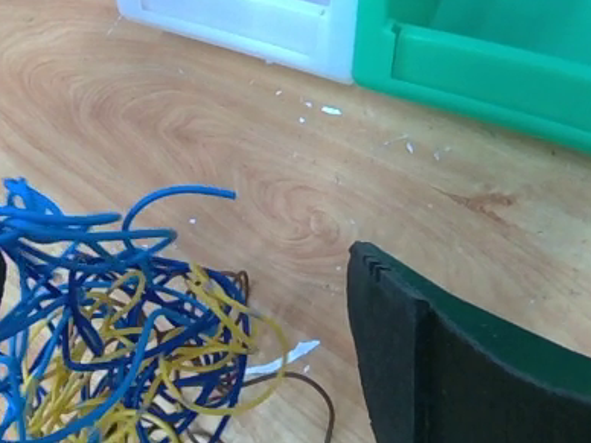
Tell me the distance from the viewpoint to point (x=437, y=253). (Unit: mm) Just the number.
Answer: 263
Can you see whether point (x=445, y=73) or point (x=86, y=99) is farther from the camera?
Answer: point (x=86, y=99)
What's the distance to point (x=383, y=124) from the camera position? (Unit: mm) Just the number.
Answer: 279
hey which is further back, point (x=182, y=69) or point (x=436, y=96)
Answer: point (x=182, y=69)
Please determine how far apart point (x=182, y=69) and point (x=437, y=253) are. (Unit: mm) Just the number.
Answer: 149
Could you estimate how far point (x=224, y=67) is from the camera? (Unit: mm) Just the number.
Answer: 308
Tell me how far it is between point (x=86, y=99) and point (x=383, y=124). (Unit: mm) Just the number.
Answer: 156
